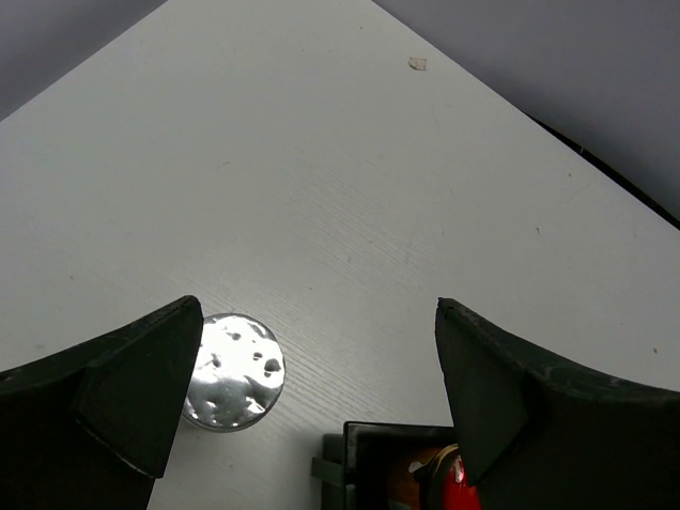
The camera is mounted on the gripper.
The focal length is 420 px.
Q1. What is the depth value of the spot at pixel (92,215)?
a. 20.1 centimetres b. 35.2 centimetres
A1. b.

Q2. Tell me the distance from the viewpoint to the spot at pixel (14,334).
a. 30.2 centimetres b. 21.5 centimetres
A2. a.

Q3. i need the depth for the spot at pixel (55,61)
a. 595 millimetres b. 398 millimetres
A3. b.

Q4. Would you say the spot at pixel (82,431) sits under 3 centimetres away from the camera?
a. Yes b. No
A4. b.

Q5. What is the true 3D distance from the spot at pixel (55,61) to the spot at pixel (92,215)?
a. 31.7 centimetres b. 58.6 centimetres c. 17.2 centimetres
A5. c.

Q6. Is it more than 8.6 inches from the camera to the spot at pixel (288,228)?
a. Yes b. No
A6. a.

